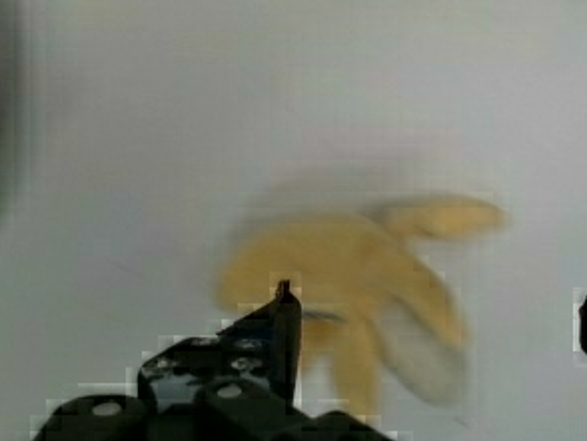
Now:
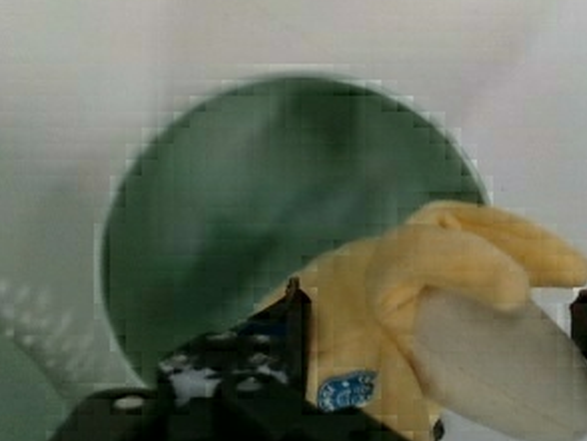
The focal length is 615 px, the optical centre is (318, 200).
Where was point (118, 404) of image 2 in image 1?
on the gripper
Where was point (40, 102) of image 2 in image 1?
out of view
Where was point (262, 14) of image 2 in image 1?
out of view
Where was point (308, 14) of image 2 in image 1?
out of view
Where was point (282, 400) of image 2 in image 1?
on the gripper
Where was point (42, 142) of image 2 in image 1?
out of view
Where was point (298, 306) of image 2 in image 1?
on the gripper
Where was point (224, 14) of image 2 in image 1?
out of view
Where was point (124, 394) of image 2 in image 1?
on the gripper
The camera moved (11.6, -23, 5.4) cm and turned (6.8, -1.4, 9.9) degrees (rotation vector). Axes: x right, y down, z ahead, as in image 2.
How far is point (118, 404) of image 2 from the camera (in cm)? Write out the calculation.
Match in image 1: it moves with the camera, so can't triangulate
Depth ≈ 9.7 cm
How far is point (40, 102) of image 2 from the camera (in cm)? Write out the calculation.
Match in image 1: out of view, so can't triangulate
Depth ≈ 26.7 cm
